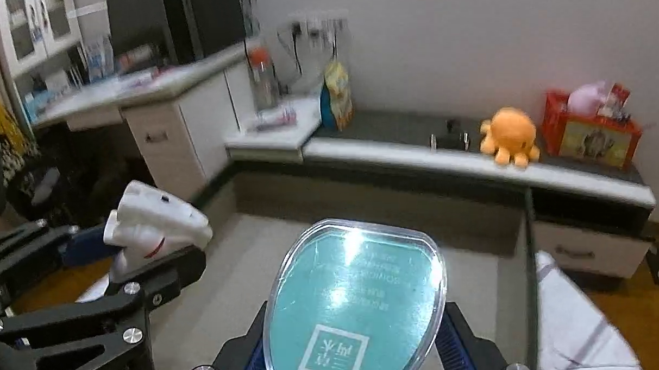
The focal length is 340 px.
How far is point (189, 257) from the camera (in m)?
0.14
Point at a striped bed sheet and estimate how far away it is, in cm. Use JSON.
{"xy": [582, 331], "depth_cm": 19.5}
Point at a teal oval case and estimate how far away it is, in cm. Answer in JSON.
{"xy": [358, 319], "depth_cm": 9.1}
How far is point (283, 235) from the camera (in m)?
0.30
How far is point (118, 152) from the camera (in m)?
1.95
